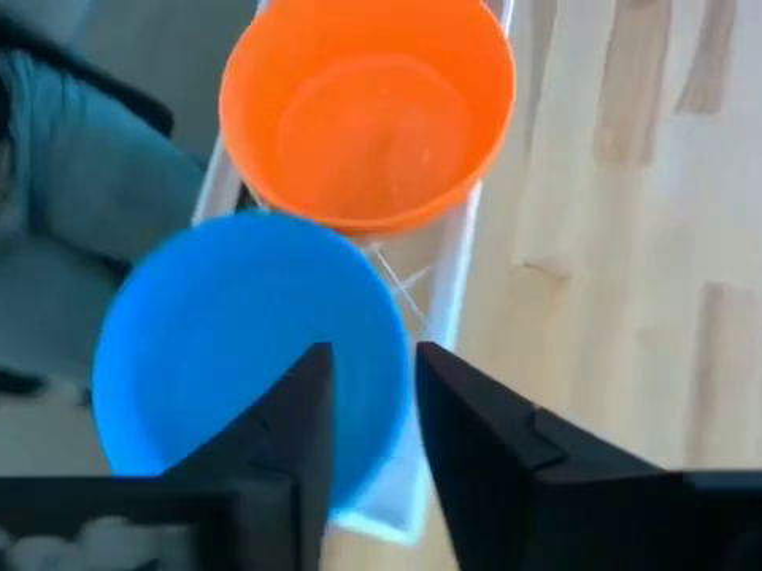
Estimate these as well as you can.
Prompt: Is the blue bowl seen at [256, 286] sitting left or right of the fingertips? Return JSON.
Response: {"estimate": "left"}

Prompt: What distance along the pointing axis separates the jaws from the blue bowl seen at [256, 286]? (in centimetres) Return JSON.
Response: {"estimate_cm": 11.0}

